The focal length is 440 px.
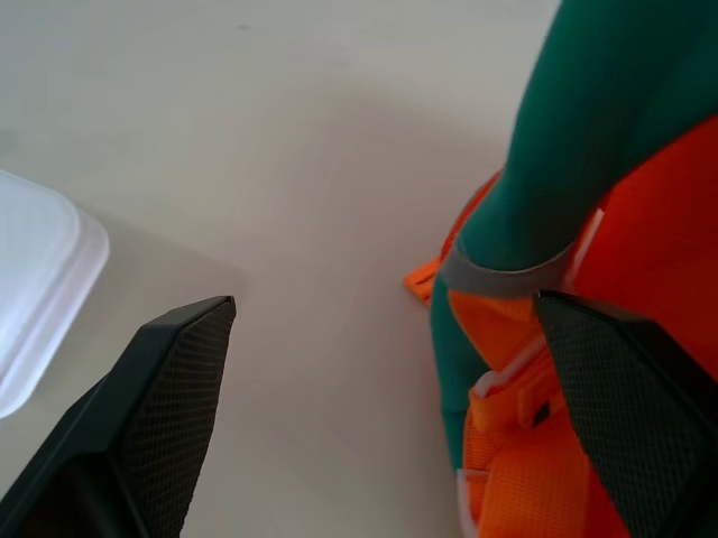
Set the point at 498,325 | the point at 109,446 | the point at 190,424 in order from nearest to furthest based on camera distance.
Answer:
1. the point at 109,446
2. the point at 190,424
3. the point at 498,325

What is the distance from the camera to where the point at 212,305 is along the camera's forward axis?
9.2 cm

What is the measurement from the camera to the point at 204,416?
8.3 centimetres

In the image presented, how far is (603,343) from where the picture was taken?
0.076m

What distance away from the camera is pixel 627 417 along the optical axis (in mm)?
70

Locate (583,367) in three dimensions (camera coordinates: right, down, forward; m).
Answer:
(0.043, 0.019, 0.083)

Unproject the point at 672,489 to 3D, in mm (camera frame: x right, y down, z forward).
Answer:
(45, 31, 61)

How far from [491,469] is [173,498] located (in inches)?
3.18

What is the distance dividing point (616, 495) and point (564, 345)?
1.10 inches

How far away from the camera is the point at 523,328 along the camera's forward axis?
0.355 feet

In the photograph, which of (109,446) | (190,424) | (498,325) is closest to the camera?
(109,446)

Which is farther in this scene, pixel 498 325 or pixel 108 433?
pixel 498 325

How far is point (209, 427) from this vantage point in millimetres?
87

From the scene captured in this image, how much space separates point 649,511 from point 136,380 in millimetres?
78

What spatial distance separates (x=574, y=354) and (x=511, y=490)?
4.2 centimetres

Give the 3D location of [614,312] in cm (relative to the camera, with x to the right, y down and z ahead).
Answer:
(4.7, 0.8, 8.0)

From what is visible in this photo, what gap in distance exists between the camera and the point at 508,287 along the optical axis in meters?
0.104

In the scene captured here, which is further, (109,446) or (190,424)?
(190,424)

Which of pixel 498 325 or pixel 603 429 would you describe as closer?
pixel 603 429

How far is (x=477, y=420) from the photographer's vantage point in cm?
12.1

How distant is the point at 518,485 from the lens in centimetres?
10.5
